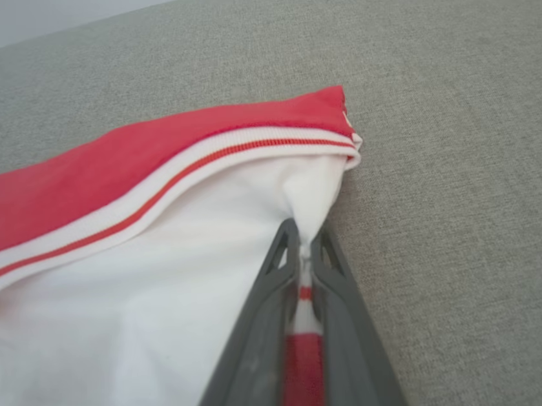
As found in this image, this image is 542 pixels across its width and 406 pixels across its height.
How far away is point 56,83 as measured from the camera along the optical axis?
249mm

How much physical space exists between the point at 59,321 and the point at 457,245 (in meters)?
0.157

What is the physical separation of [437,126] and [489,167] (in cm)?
3.3

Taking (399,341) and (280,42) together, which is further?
(280,42)

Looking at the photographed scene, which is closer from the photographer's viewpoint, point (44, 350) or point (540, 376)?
point (540, 376)

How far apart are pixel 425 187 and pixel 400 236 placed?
0.090 feet

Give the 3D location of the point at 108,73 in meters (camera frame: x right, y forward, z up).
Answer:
(-0.112, 0.240, 0.090)

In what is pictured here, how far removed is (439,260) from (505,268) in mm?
24

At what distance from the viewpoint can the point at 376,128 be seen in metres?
0.157

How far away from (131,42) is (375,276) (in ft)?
0.862

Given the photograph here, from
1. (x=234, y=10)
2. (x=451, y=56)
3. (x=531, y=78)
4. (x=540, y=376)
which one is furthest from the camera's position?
(x=234, y=10)

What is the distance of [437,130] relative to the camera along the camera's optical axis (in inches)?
5.84

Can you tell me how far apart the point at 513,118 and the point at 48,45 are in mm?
370

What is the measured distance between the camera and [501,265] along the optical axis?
107 mm

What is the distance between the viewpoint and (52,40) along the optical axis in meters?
0.318

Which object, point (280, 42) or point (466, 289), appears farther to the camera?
point (280, 42)

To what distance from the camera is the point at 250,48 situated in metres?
0.223

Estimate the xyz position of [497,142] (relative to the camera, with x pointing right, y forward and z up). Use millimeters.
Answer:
(106, 137, 29)

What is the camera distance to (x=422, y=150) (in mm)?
144

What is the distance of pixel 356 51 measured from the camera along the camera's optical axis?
7.87 inches

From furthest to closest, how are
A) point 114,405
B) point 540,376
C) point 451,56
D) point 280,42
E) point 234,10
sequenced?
1. point 234,10
2. point 280,42
3. point 451,56
4. point 114,405
5. point 540,376

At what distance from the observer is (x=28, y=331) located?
130 mm

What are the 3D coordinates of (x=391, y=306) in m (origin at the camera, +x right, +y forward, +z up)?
(0.044, 0.109, -0.038)
